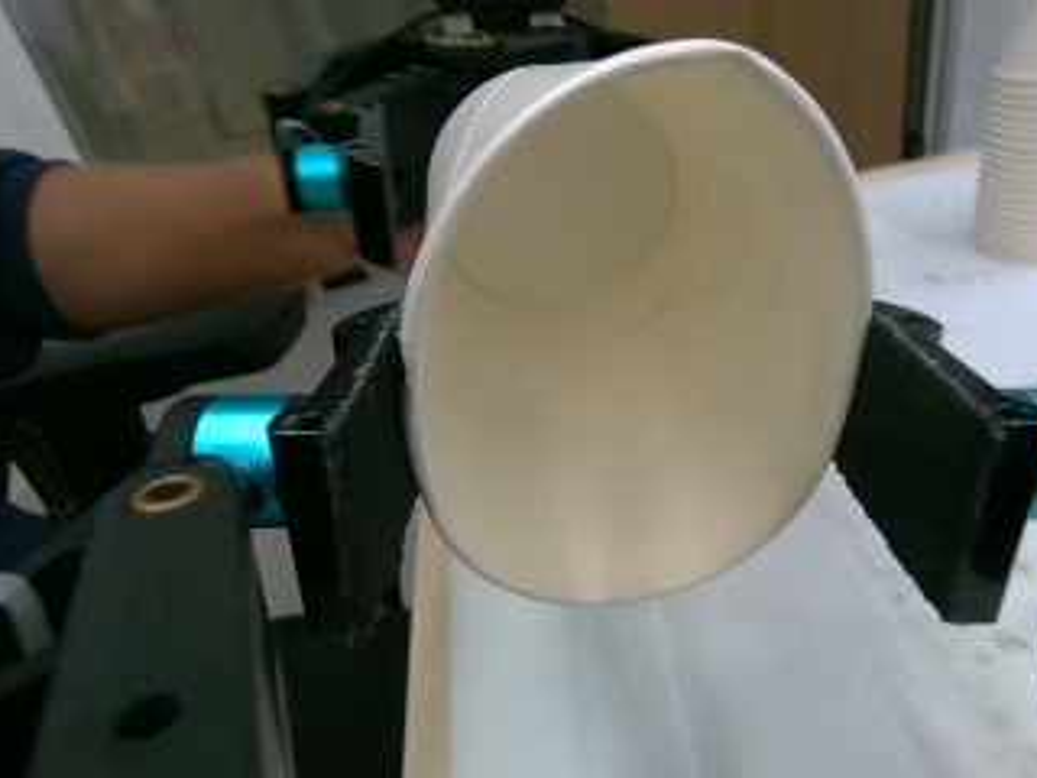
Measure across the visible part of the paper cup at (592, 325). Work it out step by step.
Actual size ~ 6.3 cm
Endpoints: (402, 341), (871, 304)
Size in pixels = sqrt((871 - 402)**2 + (341 - 304)**2) = 470 px
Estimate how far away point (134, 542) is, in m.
0.062
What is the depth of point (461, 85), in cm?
19.6
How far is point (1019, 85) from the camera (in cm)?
36.0
